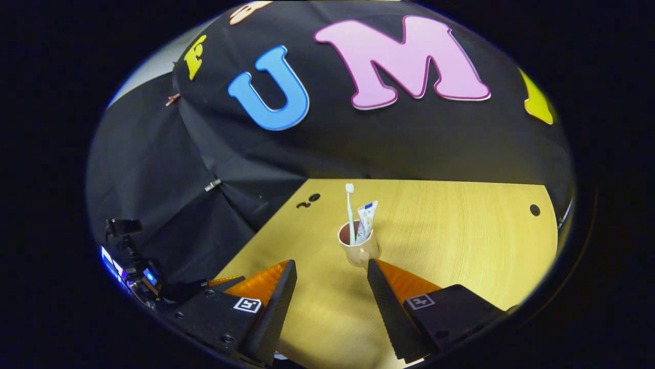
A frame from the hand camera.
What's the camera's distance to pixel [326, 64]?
31.9 cm.
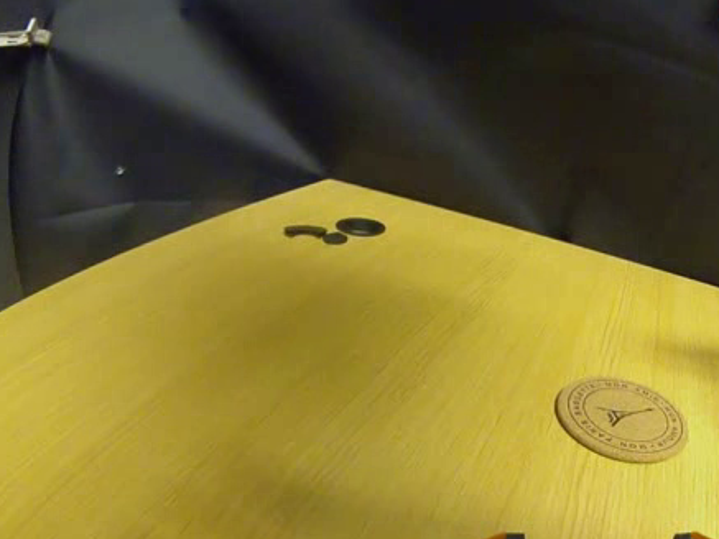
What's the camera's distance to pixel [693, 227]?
49.5 cm.
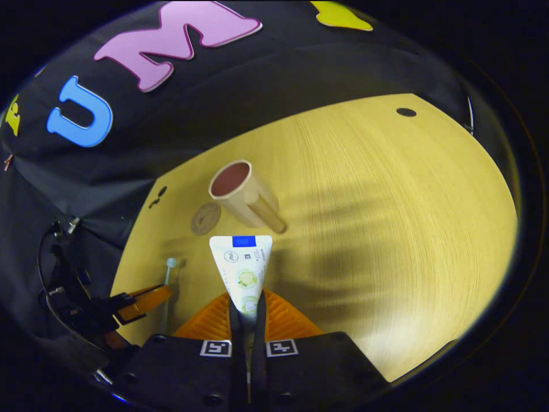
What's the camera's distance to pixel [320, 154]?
35.5 cm.
